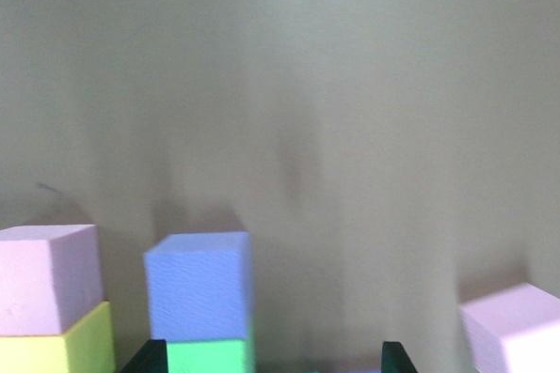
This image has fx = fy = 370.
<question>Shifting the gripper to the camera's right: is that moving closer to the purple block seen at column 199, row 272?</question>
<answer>no</answer>
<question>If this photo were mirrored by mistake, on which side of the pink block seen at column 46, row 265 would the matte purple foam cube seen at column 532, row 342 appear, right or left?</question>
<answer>left</answer>
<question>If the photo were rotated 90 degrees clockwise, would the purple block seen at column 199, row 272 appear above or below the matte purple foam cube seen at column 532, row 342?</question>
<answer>above</answer>
